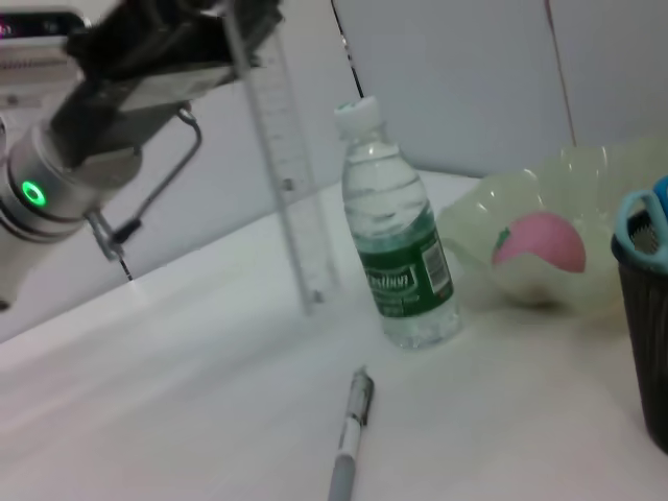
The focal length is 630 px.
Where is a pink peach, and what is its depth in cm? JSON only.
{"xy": [540, 247], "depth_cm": 43.6}
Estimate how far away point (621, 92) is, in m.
0.53
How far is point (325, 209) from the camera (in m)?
0.84
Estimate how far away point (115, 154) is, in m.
0.38
